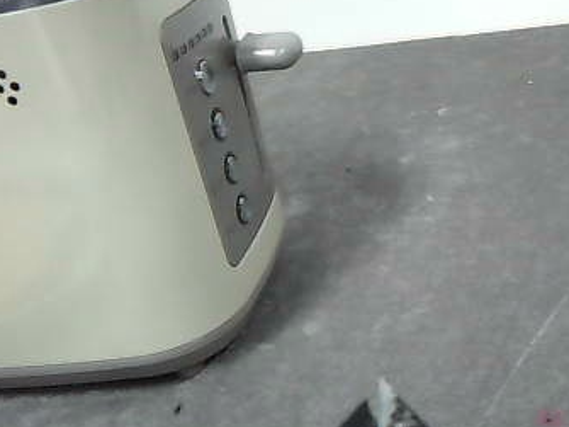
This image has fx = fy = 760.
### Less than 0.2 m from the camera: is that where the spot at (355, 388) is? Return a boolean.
false

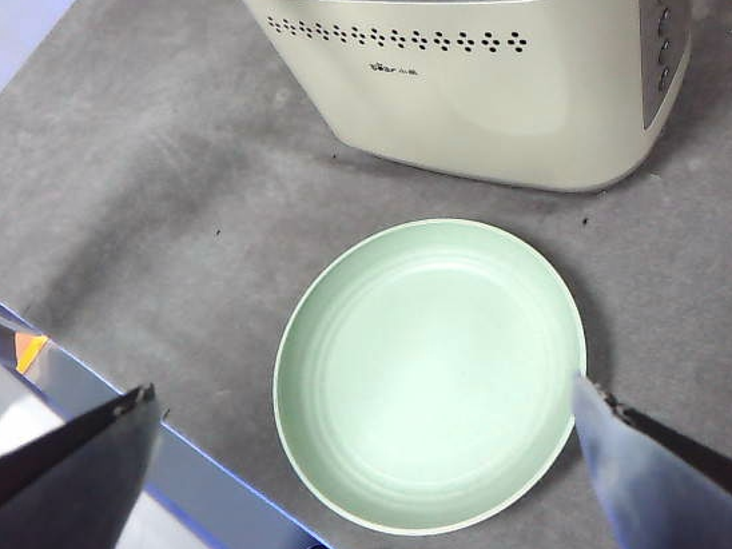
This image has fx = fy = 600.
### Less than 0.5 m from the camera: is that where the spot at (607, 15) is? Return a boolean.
true

